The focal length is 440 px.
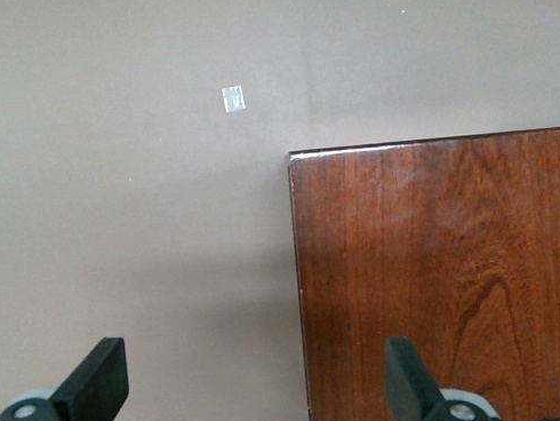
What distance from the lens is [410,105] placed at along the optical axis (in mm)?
551

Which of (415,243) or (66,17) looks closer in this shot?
(415,243)

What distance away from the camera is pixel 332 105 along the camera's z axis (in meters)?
0.551

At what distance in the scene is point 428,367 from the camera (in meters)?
0.368

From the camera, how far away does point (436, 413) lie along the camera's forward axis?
111 mm

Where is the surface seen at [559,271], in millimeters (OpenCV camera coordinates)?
(221, 48, 361)

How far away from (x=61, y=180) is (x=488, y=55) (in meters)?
0.555

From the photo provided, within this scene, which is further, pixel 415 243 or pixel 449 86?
pixel 449 86

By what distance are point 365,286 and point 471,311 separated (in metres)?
0.088

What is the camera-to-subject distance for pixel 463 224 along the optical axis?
35.5cm

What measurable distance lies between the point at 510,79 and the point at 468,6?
101 millimetres

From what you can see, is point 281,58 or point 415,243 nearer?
point 415,243

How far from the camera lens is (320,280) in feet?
1.176

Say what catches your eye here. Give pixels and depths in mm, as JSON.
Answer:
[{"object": "box", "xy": [458, 300], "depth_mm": 362}]

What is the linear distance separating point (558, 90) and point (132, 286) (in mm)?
586

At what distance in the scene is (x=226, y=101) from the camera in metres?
0.549

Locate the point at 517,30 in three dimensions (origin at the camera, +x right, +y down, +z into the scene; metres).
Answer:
(0.283, -0.215, 0.543)

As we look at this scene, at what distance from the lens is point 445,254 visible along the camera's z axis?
358 mm
